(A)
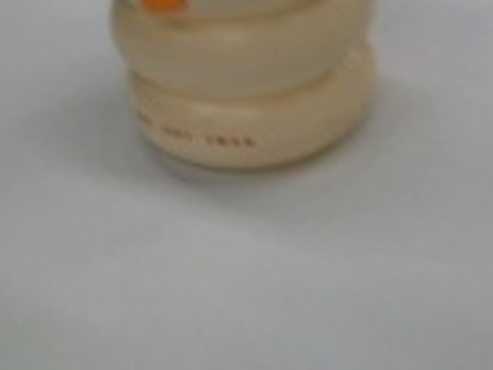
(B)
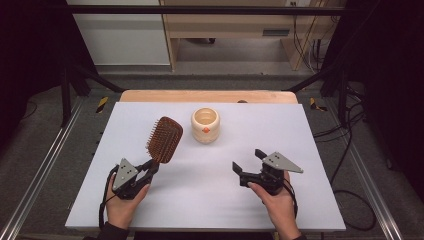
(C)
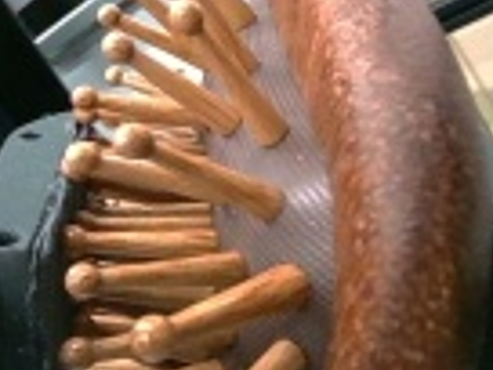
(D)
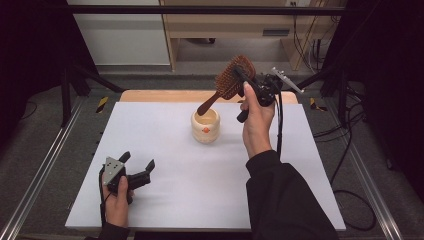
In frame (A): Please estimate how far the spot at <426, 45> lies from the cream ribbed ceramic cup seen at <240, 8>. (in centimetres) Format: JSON {"result_cm": 13.9}
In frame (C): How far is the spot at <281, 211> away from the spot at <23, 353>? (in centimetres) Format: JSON {"result_cm": 3.0}
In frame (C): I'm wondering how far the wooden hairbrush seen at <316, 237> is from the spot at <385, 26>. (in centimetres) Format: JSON {"result_cm": 2.2}
